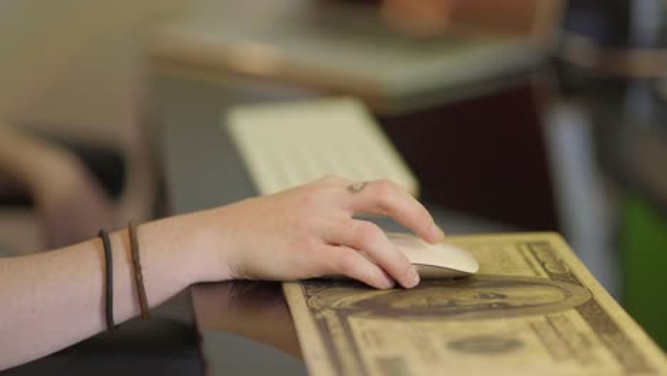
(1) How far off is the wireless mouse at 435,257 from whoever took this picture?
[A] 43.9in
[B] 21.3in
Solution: [A] 43.9in
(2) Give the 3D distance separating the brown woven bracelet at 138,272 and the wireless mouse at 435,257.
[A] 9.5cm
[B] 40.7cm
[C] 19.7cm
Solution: [C] 19.7cm
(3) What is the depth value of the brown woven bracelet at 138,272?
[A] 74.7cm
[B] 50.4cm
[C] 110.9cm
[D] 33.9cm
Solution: [C] 110.9cm
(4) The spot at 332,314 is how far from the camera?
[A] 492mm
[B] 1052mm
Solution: [B] 1052mm
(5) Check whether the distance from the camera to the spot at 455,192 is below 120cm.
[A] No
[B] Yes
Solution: [A] No
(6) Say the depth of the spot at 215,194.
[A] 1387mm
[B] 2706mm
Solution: [A] 1387mm
